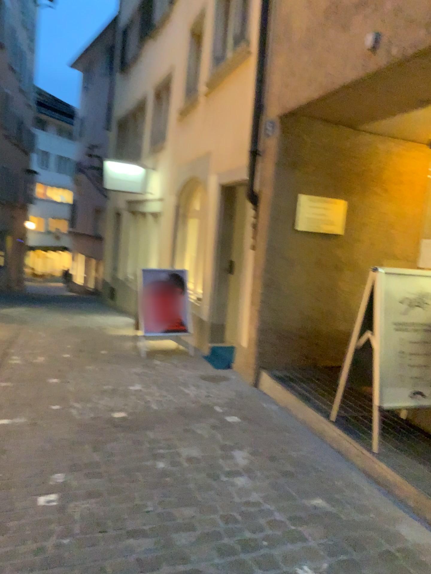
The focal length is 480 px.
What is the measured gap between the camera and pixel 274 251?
444cm

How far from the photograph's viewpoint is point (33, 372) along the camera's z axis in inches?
185

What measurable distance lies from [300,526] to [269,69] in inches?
154

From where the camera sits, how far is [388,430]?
3.23 m

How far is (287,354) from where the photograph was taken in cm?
467

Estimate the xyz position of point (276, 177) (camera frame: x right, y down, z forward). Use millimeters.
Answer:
(561, -947, 4383)

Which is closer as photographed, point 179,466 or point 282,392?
point 179,466

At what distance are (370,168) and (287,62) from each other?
4.33 ft

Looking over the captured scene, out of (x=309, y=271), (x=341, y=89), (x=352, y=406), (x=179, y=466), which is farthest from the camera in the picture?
(x=309, y=271)

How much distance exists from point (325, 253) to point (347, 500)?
2.58 m

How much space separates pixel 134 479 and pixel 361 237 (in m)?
3.28

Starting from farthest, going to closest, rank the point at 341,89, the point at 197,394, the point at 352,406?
the point at 197,394 → the point at 352,406 → the point at 341,89

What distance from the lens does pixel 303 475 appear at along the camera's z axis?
283cm

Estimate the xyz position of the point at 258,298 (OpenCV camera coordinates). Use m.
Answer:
(0.40, 0.16, 4.41)

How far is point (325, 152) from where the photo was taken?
14.9 feet

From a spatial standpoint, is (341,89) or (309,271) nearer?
(341,89)

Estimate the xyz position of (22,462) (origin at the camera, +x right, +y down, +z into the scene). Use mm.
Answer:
(-1145, 1081, 2859)

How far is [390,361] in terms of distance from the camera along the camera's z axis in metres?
3.09

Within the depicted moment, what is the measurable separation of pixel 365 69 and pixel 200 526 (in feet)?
9.40

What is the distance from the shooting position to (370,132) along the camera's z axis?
4.65m

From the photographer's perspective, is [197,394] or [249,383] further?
[249,383]

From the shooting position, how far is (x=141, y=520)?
230cm

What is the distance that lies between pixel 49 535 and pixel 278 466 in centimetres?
137
